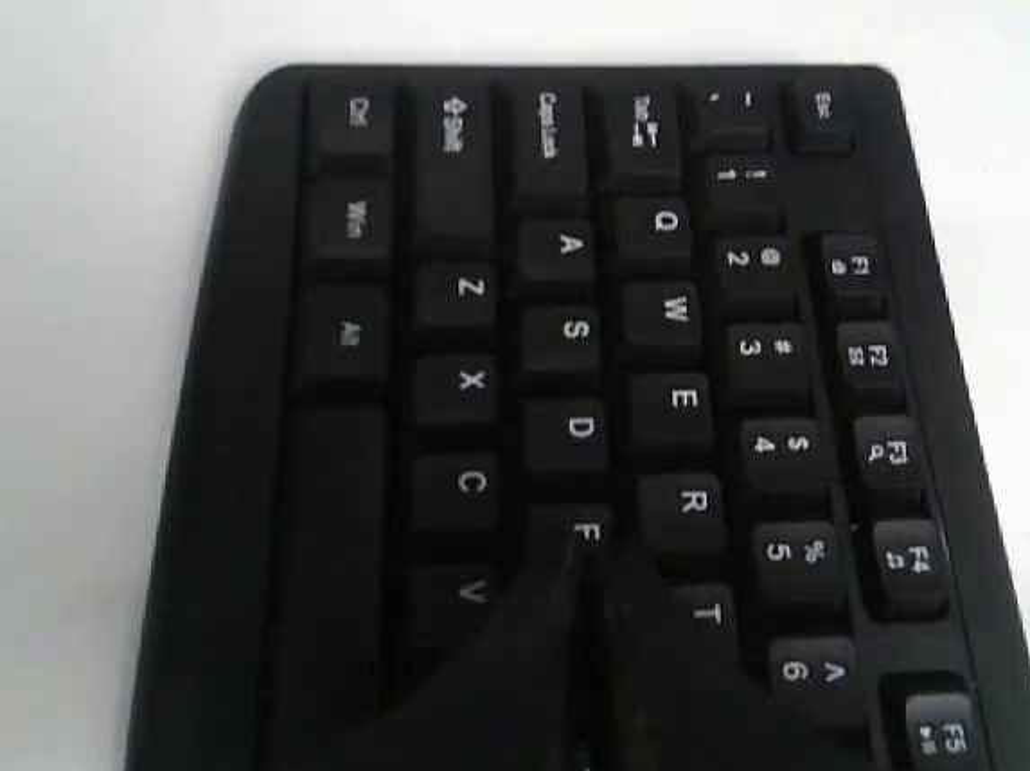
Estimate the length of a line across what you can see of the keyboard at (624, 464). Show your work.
Actual size: about 14.3 cm
Endpoints: (169, 464), (982, 464)
Size in pixels = 982 - 169 = 813 px
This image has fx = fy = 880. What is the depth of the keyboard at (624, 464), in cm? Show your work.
Distance = focal length * actual size / size in pixels = 880 * 14.3 / 813 = 15.5 cm
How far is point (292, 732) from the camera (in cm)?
13.4
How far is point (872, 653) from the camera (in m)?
0.145
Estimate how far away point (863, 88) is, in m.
0.189
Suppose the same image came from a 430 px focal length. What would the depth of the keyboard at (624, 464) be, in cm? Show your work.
Distance = focal length * actual size / size in pixels = 430 * 14.3 / 813 = 7.6 cm
